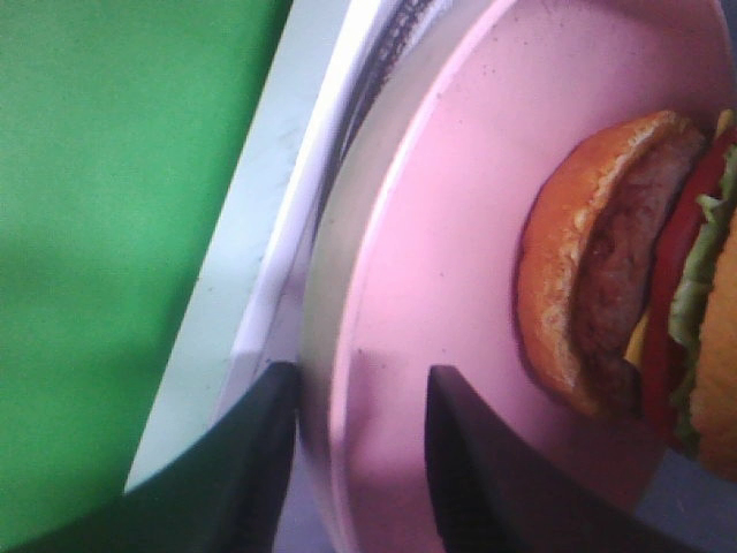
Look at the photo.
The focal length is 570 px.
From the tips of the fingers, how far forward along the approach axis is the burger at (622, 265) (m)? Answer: Looks like 0.04m.
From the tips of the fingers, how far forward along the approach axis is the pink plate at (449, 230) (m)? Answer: Looks like 0.05m.
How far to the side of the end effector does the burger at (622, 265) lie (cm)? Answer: Around 7cm right.
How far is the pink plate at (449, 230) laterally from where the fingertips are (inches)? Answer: Estimate: 1in right.
